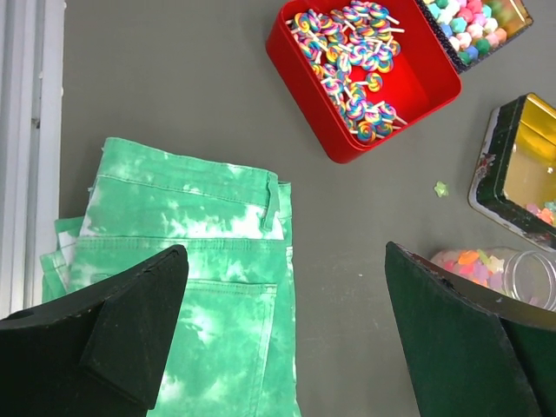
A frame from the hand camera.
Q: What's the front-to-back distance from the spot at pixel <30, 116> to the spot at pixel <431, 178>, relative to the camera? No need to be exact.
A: ~109 millimetres
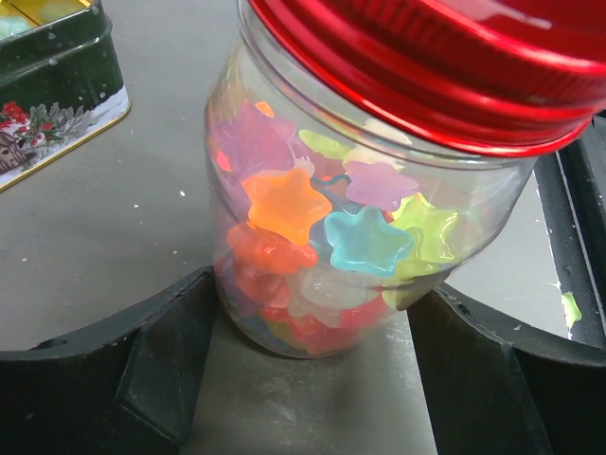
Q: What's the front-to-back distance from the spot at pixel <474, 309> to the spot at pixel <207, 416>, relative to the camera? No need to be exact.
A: ~33 millimetres
